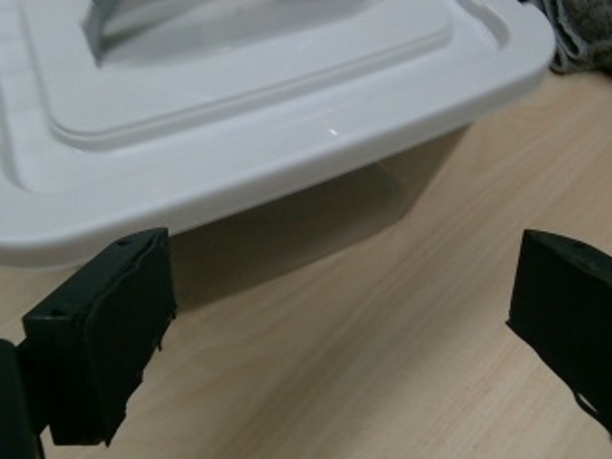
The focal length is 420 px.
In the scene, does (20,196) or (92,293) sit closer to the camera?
(92,293)

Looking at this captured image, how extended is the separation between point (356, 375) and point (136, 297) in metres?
0.180

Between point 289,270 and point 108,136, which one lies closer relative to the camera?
point 108,136

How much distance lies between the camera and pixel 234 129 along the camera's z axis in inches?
5.70

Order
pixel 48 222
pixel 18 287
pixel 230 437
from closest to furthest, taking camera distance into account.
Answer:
pixel 48 222
pixel 230 437
pixel 18 287

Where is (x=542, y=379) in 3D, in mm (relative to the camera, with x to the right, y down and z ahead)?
(134, 85, 233)

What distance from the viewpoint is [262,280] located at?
0.256 metres

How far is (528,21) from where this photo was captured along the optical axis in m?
0.191

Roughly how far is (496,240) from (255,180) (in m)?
0.206

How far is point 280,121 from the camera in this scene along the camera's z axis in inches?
5.81

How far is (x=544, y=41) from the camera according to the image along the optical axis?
0.183 metres

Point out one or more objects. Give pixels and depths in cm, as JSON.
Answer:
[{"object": "box", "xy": [217, 123], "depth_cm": 14.6}]

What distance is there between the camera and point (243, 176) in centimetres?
13.3

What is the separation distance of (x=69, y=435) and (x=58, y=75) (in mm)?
134

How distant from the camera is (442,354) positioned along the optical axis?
0.238 m

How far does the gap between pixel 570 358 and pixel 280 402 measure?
0.172m

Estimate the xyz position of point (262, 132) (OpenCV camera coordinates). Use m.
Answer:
(-0.015, -0.033, 0.144)

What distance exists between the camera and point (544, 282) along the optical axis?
0.265 ft
